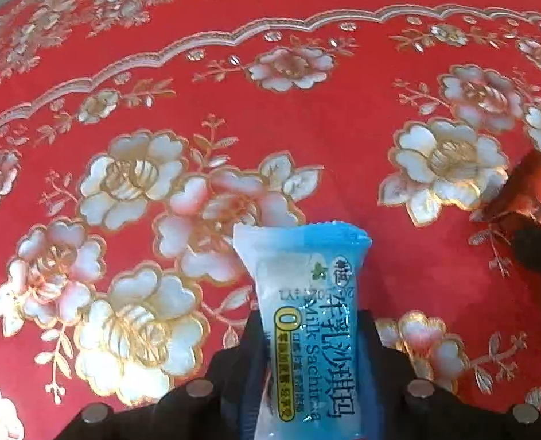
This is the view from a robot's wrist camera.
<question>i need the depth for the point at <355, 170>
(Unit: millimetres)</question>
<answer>approximately 154 millimetres</answer>
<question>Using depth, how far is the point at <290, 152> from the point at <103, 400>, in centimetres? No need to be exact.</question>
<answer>approximately 14 centimetres</answer>
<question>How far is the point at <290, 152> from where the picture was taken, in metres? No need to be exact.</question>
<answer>approximately 0.16 metres</answer>
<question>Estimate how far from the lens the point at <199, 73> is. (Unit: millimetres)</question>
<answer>approximately 191 millimetres</answer>
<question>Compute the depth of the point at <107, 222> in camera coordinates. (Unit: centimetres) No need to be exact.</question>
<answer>approximately 15 centimetres</answer>
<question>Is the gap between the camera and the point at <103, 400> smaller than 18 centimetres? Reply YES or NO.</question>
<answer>YES</answer>
